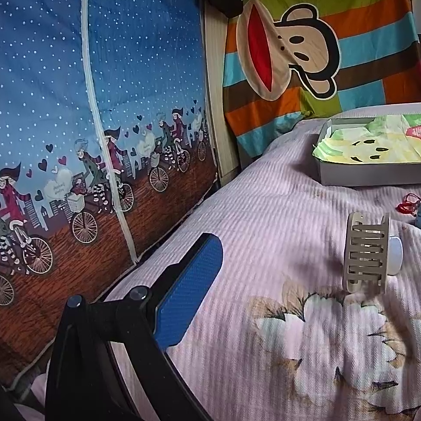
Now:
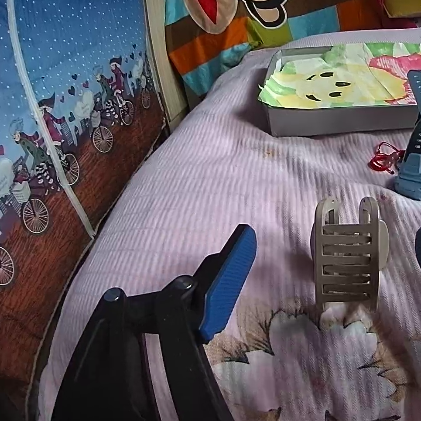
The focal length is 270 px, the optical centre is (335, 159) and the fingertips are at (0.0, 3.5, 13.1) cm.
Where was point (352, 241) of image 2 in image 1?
[372, 236]
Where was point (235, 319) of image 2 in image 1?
[280, 291]
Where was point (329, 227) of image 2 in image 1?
[357, 226]
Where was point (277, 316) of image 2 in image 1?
[312, 297]
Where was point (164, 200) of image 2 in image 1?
[234, 216]
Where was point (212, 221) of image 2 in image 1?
[272, 231]
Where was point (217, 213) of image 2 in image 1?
[276, 227]
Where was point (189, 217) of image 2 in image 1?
[255, 227]
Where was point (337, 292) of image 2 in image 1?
[357, 272]
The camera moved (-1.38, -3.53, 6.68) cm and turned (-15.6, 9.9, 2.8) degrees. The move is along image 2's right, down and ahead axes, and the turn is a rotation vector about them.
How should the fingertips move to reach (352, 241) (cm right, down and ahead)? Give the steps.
Match in image 1: (372, 236)
Lens distortion: small
Without the rotation = (372, 236) rotated by (15.6, -9.9, -2.8) degrees = (326, 159)
Shift in y = 159 - 241 = -82 px
Pixels from centre = 159 - 159 = 0 px
Depth = (focal length · move down - pixels from centre · move ahead) / shift = (270 · (-3.53) - 0 · 6.68) / (-82) = (-953.1 - 0) / (-82) = -953.1 / (-82) = 11.6 cm
Right of the camera ≈ 0.7 cm
Down from the camera ≈ 3.7 cm
Offset = (right, down, depth) - fingertips = (0.7, 3.7, 11.6) - (0.0, 3.5, 13.1) = (0.7, 0.2, -1.5) cm
Between the fingers? yes
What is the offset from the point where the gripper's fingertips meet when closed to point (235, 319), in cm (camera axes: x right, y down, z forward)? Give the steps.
Match in image 1: (280, 291)
Lens distortion: too large to triangulate
Depth ≈ 11.5 cm
Right of the camera ≈ -5.2 cm
Down from the camera ≈ 8.3 cm
Offset = (right, down, depth) - fingertips = (-5.2, 8.3, 11.5) - (0.0, 3.5, 13.1) = (-5.2, 4.8, -1.6) cm
Between the fingers? no
